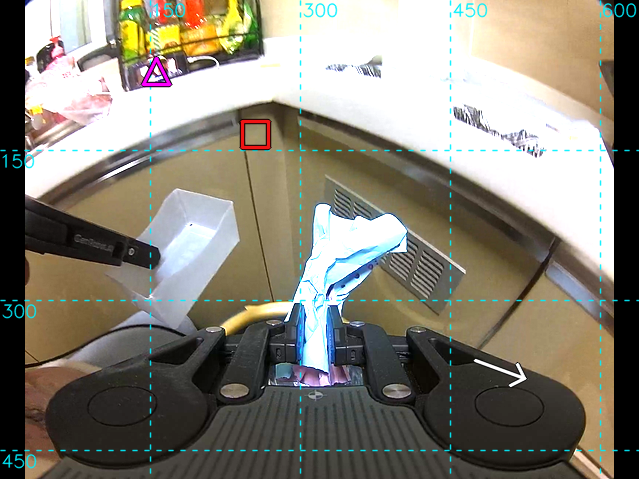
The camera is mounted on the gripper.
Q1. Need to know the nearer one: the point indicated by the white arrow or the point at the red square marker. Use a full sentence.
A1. Of the point indicated by the white arrow and the point at the red square marker, the shallower in depth is the point indicated by the white arrow.

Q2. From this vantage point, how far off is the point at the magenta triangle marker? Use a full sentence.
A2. The depth of the point at the magenta triangle marker is 0.487 m.

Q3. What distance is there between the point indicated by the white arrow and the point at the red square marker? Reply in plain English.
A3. Straight-line distance, the point indicated by the white arrow to the point at the red square marker: 0.424 m.

